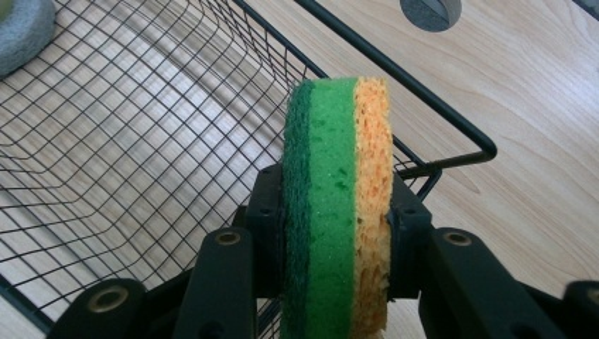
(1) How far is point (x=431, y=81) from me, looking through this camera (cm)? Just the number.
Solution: 22.4
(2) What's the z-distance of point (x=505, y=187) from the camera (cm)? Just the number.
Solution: 21.7
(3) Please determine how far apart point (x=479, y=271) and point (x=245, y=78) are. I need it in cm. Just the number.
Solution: 18.5
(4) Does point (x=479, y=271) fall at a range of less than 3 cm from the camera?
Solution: Nope
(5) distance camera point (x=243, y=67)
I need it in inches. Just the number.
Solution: 8.3
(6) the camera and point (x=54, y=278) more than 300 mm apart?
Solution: Nope
